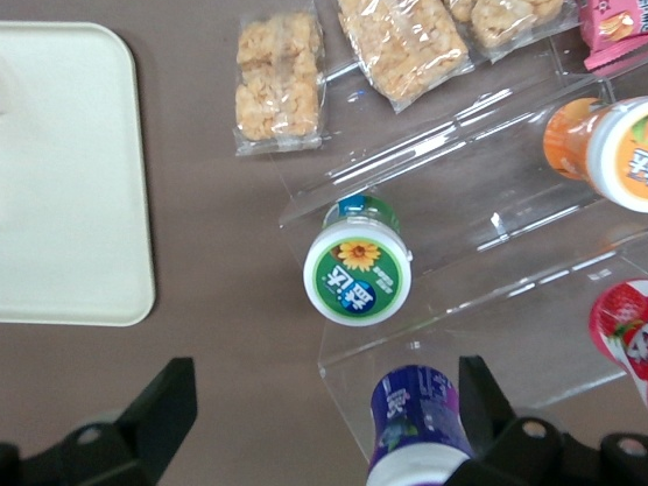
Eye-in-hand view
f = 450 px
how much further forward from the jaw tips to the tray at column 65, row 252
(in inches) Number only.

9.9

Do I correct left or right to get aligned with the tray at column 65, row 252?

left

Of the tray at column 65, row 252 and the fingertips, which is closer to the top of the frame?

the tray at column 65, row 252

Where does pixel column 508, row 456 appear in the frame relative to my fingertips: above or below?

below

